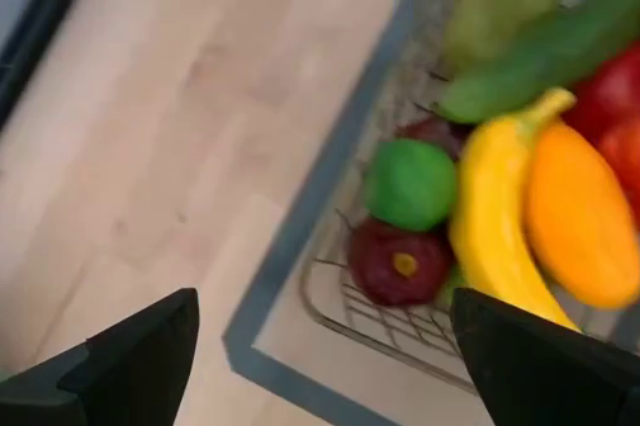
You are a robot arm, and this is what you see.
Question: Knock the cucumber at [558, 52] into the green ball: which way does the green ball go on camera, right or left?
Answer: Left.

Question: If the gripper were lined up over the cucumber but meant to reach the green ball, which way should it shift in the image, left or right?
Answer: Left.

